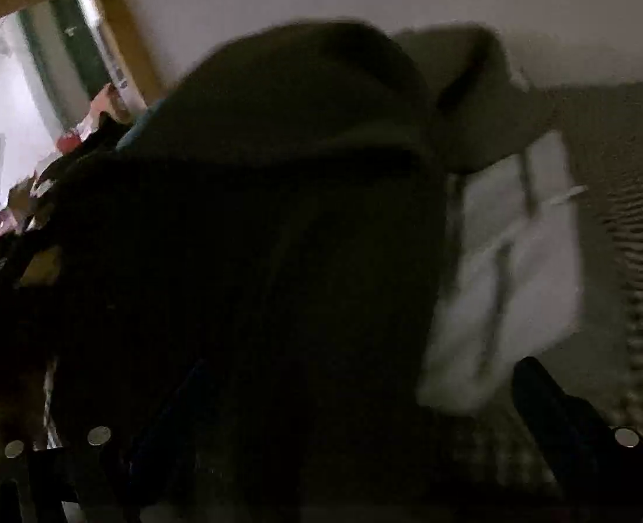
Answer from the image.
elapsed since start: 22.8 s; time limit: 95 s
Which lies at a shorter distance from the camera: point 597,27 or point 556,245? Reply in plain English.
That's point 556,245.
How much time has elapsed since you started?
22.8 seconds have elapsed since the start.
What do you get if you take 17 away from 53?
Taking 17 away from 53 leaves 36.
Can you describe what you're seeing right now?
A dim, blurry view shows a big pile of dark cloth with a pale grey-white piece of fabric beside it, a patterned surface on the right and some clutter at the far left.
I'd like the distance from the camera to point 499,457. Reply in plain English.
About 0.145 m.
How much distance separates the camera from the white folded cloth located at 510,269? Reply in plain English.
0.183 m from the camera.
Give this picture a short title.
Dark heap of fabric
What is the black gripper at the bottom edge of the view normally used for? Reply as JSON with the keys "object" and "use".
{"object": "gripper", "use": "grasping and holding objects"}
